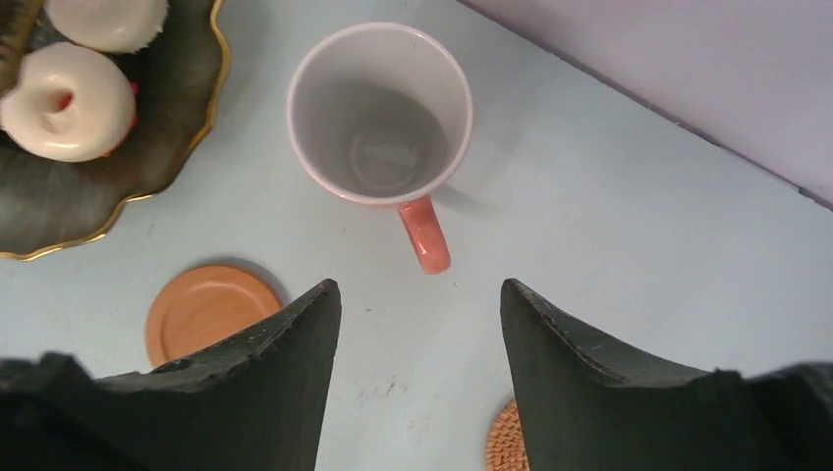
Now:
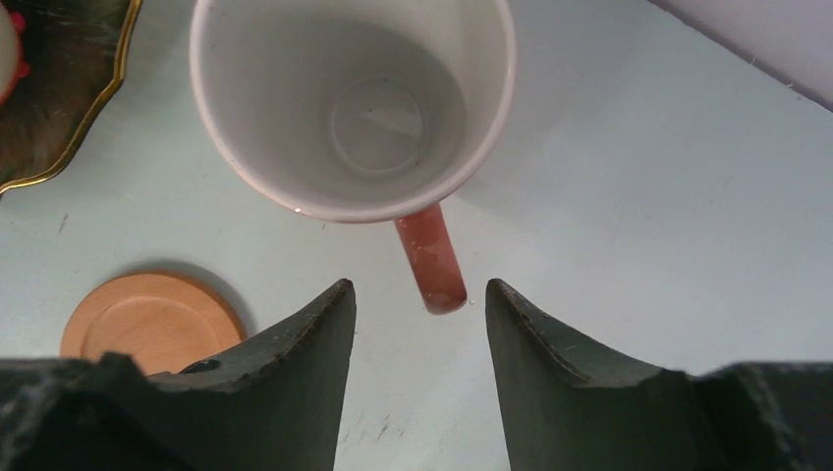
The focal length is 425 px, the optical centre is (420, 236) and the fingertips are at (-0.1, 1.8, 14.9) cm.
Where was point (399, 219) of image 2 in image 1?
[403, 206]
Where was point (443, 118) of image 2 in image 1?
[431, 148]
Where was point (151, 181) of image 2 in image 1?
[217, 198]
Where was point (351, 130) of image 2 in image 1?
[366, 158]
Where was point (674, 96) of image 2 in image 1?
[596, 131]
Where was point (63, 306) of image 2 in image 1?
[147, 293]
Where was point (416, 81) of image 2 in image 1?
[412, 123]
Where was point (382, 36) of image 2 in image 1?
[390, 94]
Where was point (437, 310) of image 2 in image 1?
[431, 270]
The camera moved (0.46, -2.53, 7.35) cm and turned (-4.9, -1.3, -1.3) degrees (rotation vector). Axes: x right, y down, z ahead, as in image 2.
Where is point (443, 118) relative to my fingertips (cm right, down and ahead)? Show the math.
Match in image 1: (431, 148)
Lens distortion: small
Without the rotation = (431, 148) rotated by (4.9, 1.3, 1.3) degrees = (443, 110)
Disparity in y = 110 − 118 = -8 px, too small to triangulate
Depth by eye ≈ 18.8 cm
Right of the camera = (x − centre x) × depth ÷ focal length = (443 − 420) × 18.8 ÷ 425 = 1.0 cm
Down from the camera = (y − centre y) × depth ÷ focal length = (118 − 236) × 18.8 ÷ 425 = -5.2 cm
Offset = (right, down, depth) − fingertips = (1.0, -5.2, 18.8) − (-0.1, 1.8, 14.9) = (1.1, -7.0, 3.9) cm
Would closing now pinch that exact spot? no
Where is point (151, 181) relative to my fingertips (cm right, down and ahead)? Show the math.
Match in image 1: (217, 198)
Lens distortion: small
Without the rotation = (217, 198) rotated by (4.9, 1.3, 1.3) degrees = (228, 157)
Disparity in x = 228 − 151 = 77 px
Pixels from centre = 228 − 420 = -192 px
Depth = (focal length × move right − pixels from centre × move ahead) ÷ disparity = (425 × 0.46 − (-192) × 7.35) ÷ 77 = (195.5 − (-1411.2)) ÷ 77 = 1606.7 ÷ 77 = 20.9 cm
Right of the camera ≈ -13.4 cm
Down from the camera ≈ -2.7 cm
Offset = (right, down, depth) − fingertips = (-13.4, -2.7, 20.9) − (-0.1, 1.8, 14.9) = (-13.3, -4.5, 6.0) cm
Would closing now pinch that exact spot? no
